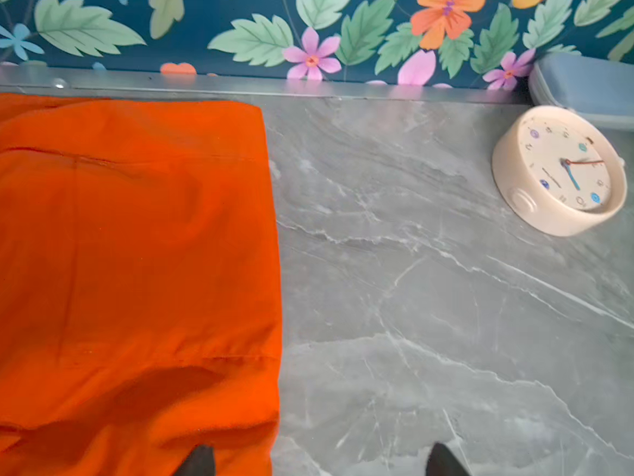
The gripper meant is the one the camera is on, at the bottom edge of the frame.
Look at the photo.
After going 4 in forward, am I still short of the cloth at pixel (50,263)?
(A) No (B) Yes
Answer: B
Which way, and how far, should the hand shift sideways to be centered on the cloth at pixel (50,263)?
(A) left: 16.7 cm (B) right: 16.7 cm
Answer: A
